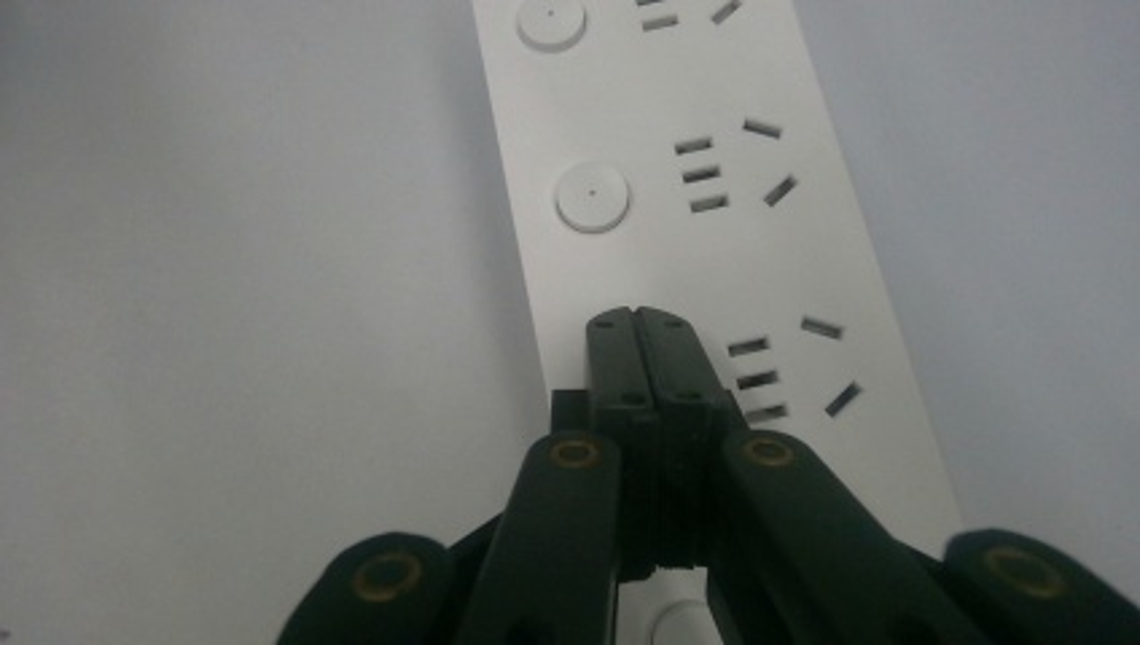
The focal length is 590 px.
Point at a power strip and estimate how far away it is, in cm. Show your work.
Location: (686, 208)
Opposite edges: (535, 333), (865, 225)
Span in pixels = √((865 - 535)² + (333 - 225)²) = 347 px
True span ≈ 6.6 cm
Depth = focal length · true span / span in pixels = 590 · 6.6 / 347 = 11.2 cm
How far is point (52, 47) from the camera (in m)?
0.169
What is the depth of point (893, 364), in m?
0.106
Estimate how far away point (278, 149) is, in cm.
15.8
